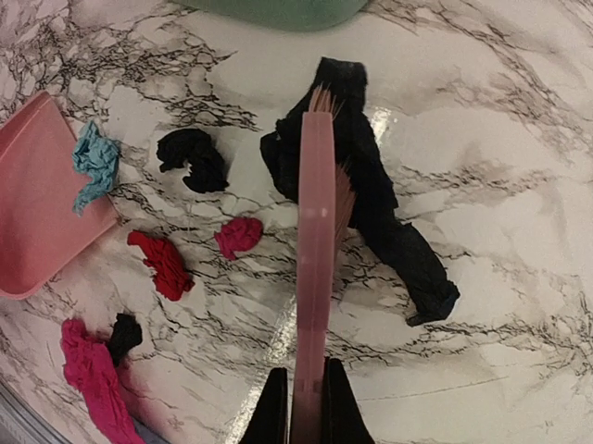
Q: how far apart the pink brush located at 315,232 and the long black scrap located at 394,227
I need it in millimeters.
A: About 103 mm.
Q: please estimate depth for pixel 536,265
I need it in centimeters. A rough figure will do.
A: About 16 cm.
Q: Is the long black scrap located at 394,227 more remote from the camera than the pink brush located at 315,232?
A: Yes.
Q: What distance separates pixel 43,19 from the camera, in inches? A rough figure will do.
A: About 9 in.
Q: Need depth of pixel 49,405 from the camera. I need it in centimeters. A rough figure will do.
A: About 25 cm.
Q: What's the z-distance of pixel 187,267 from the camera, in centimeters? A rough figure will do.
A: About 20 cm.
